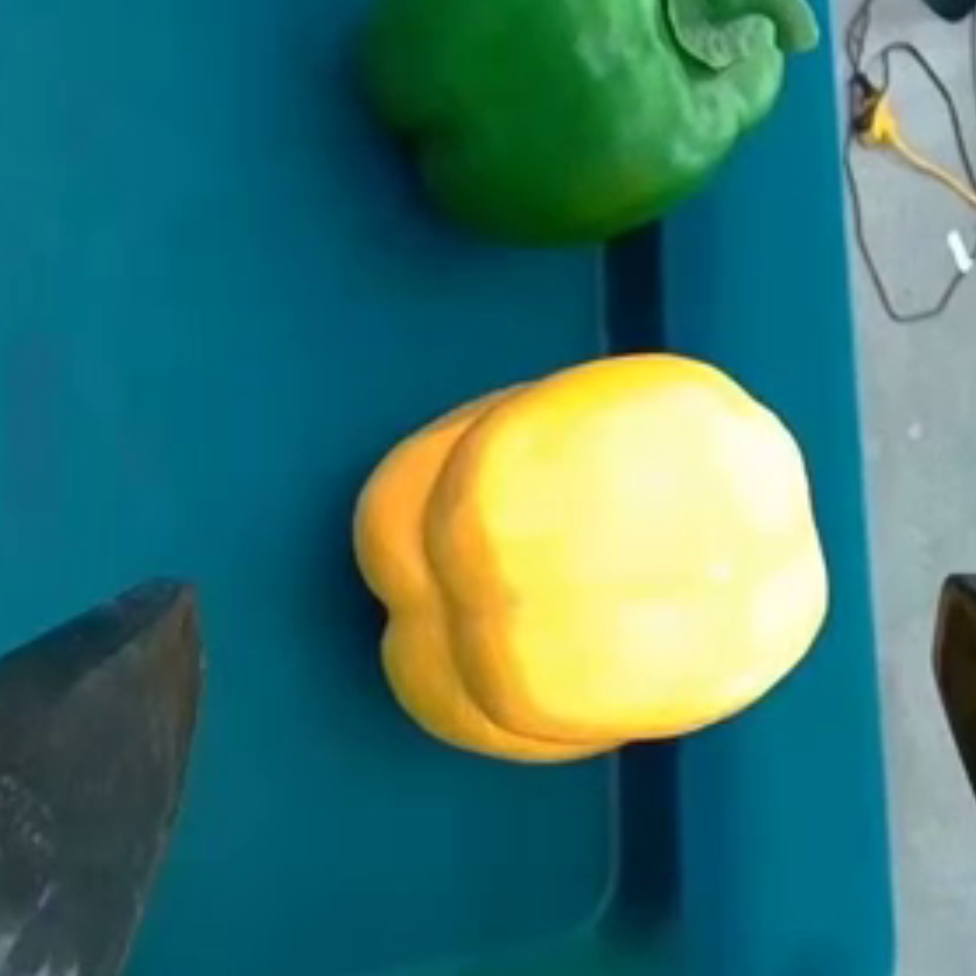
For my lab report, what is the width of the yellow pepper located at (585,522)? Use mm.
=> roughly 79 mm
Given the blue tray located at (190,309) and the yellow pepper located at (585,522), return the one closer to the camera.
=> the yellow pepper
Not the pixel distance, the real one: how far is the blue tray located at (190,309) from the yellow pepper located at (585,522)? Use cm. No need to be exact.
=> roughly 9 cm
